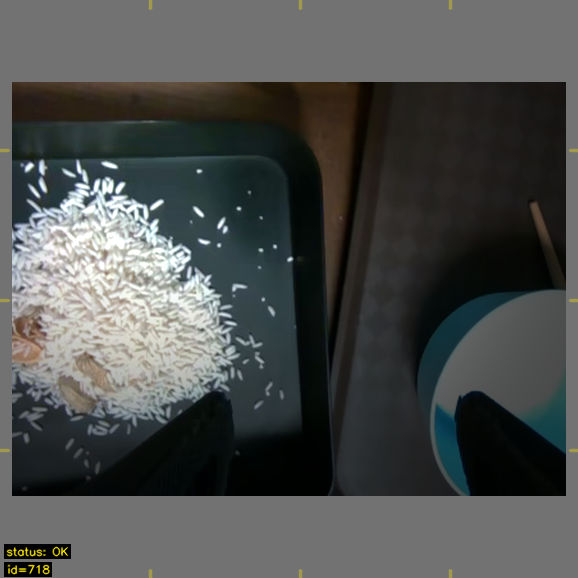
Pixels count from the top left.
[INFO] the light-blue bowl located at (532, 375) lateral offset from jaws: Right by 12cm
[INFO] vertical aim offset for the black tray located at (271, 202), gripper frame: Up by 1cm
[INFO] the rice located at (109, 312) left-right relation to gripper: Left
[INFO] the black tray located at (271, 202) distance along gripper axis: 13cm
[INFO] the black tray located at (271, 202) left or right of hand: Left
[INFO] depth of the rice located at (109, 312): 19cm
